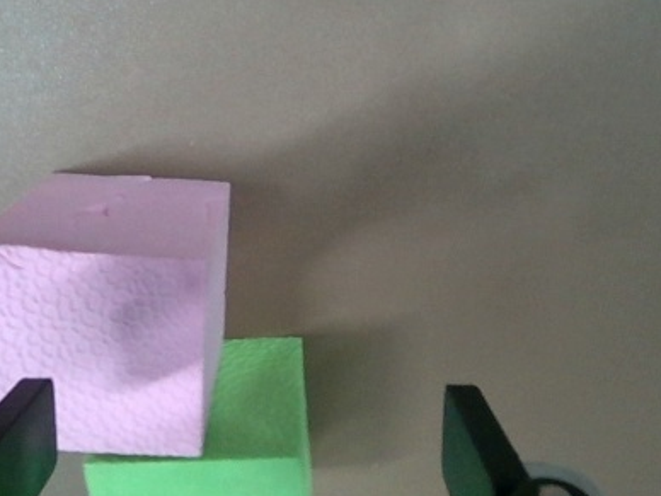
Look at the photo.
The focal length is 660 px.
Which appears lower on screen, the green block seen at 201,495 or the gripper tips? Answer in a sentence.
In the picture, the green block seen at 201,495 appears lower than the gripper tips.

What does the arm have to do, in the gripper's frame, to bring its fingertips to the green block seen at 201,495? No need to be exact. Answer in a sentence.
It's 2 cm left, 3 cm down and 2 cm forward in the gripper's frame.

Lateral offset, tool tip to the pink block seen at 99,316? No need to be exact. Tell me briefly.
Just about 4 cm left.

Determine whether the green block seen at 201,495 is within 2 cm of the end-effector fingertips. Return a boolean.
false

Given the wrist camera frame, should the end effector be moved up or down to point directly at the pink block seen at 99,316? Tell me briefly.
Direction: up.

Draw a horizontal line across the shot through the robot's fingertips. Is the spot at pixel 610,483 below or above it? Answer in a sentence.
The spot at pixel 610,483 appears below the robot's fingertips in the shot.

